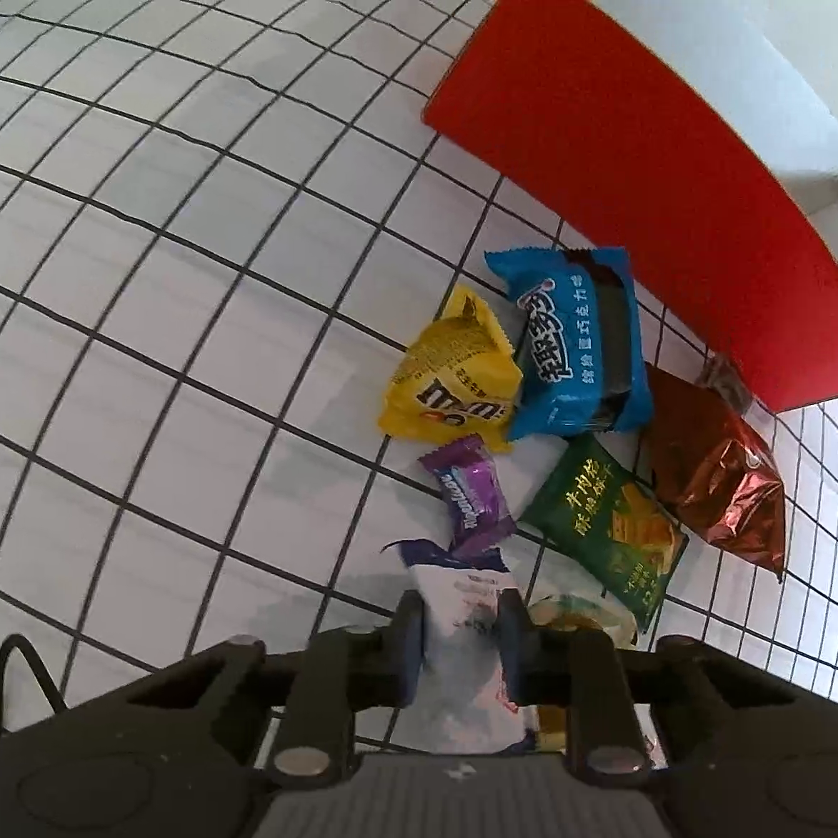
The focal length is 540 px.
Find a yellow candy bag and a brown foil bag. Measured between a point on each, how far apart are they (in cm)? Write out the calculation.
Yellow candy bag: pixel (455, 381), depth ≈ 17.1 cm
Brown foil bag: pixel (713, 469), depth ≈ 20.5 cm
Difference in the image plane ≈ 11.0 cm
Depth difference = 20.5 − 17.1 = 3.4 cm
Distance = √(difference in the image plane² + depth difference²) = √(11.0² + 3.4²) = 11.5 cm
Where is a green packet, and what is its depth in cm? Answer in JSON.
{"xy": [590, 507], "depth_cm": 21.1}
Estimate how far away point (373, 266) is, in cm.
19.7
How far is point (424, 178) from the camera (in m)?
0.213
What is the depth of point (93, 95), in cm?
14.7
